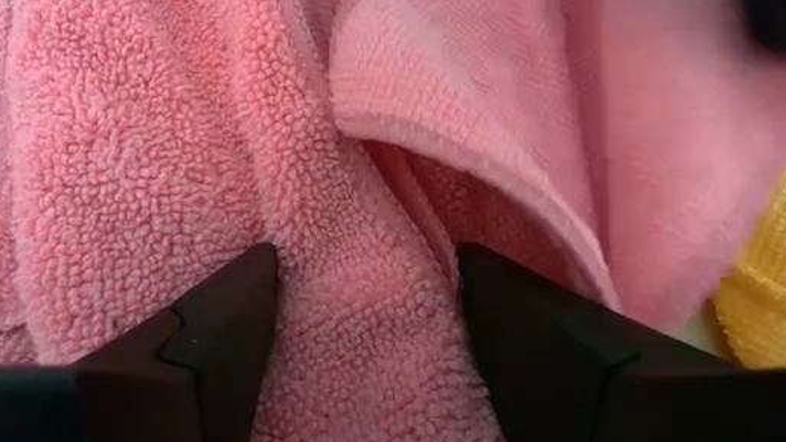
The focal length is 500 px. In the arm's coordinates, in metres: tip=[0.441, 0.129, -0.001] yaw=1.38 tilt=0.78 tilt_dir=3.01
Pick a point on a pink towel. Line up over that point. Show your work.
Pink towel: pixel (361, 265)
Spot straight below the gripper: (374, 260)
Error right in the picture ≈ -0.003 m
Error up in the picture ≈ -0.005 m
Picture right, in the arm's axes = (cos(yaw), sin(yaw)) = (cos(1.38), sin(1.38)) = (0.190, 0.982)
Picture up, in the arm's axes = (-sin(yaw), cos(yaw)) = (-0.982, 0.190)
Move = error right * picture right + error up * picture up = -0.003 * (0.190, 0.982) + (-0.005) * (-0.982, 0.190) = (0.004, -0.004) m
Goal = tip + move = (0.441, 0.129) + (0.004, -0.004) = (0.445, 0.125) m
Distance to move = sqrt(0.004^2 + (-0.004)^2) = 0.006 m
Lined up before the move (within 0.02 m)? 0.006 < 0.02, so yes
